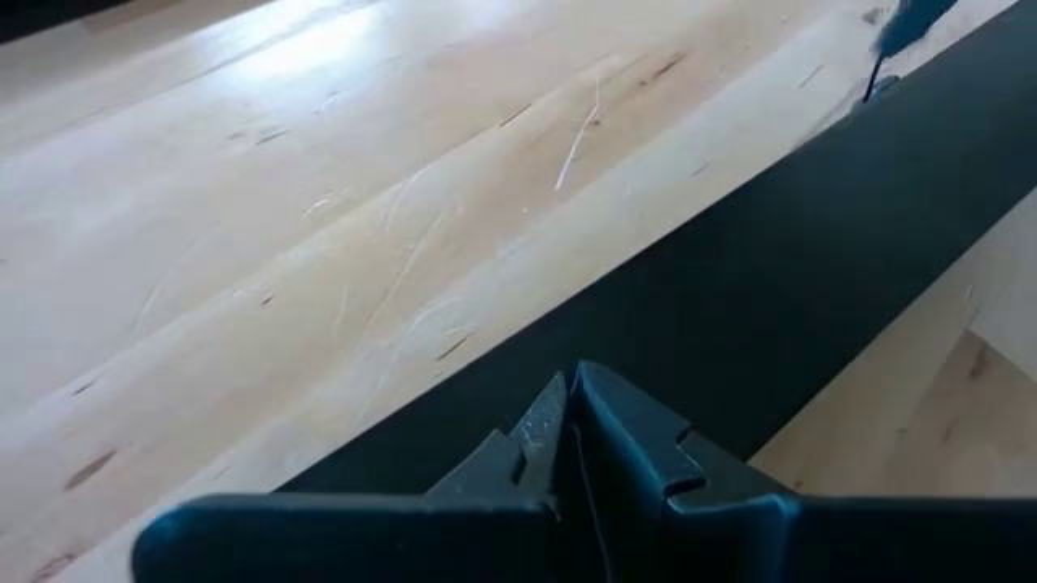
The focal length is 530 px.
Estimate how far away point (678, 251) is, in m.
0.16
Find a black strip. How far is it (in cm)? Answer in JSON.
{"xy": [736, 314], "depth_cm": 15.3}
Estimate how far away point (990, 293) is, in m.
0.17
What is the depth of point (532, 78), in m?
0.19
